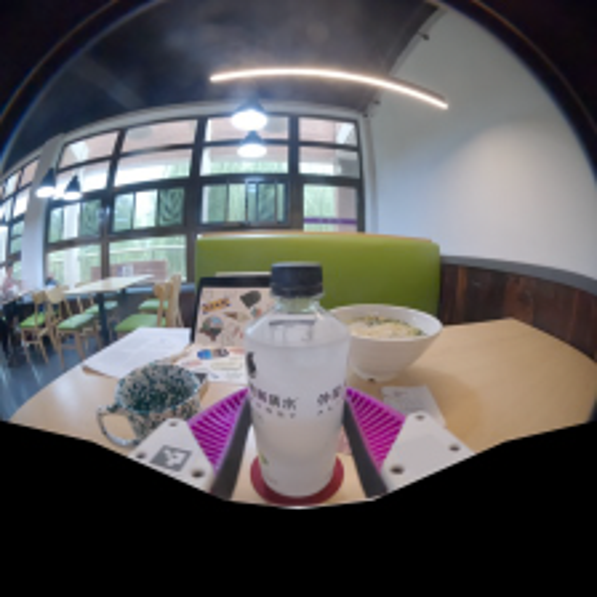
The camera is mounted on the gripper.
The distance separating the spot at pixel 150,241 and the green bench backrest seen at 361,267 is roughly 2.775 metres.
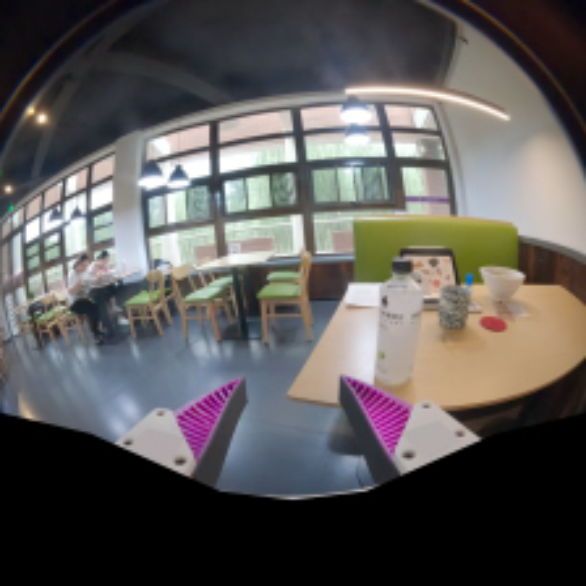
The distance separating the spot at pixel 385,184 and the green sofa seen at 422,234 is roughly 2.050 metres.
